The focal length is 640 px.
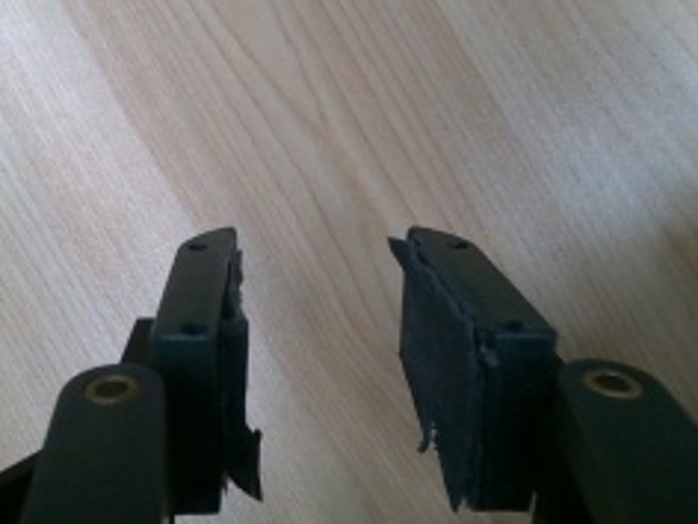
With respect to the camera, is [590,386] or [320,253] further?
[320,253]

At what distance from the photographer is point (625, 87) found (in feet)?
0.500

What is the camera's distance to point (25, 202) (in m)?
0.151

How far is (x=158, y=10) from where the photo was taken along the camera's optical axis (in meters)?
0.150

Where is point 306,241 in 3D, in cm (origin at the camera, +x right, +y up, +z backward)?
(-1.0, 0.5, -15.2)

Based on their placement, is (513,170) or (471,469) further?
(513,170)

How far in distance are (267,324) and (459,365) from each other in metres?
0.079

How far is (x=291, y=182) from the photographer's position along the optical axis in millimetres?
152

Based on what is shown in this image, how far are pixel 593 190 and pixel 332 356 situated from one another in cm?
7.1

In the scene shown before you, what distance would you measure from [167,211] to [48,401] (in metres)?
0.056

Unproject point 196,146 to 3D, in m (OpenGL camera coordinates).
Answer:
(-0.037, 0.028, -0.151)

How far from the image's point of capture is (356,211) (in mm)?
152

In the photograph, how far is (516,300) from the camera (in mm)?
83

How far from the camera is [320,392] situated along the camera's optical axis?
15.3 cm

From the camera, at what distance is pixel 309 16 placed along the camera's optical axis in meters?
0.151

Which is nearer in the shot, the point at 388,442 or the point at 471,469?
the point at 471,469

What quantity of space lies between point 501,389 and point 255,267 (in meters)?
0.087

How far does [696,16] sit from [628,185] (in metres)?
0.041

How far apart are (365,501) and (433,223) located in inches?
2.64

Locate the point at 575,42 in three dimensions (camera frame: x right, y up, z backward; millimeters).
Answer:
(51, 50, -152)

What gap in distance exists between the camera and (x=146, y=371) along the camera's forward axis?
2.78 inches
